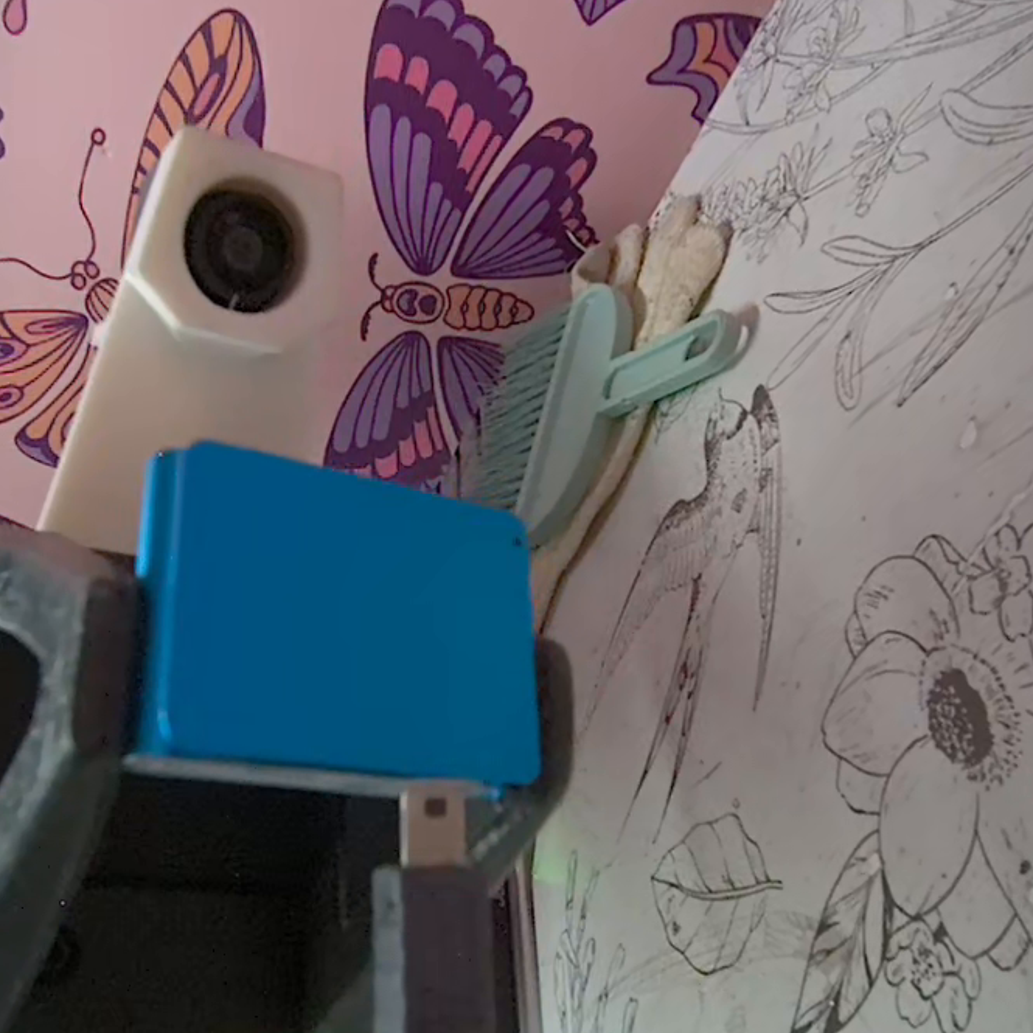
End to end, the teal charger at (337, 598) spans about 4.0 cm.
Side to side, the width of the teal charger at (337, 598) is about 2.8 cm.
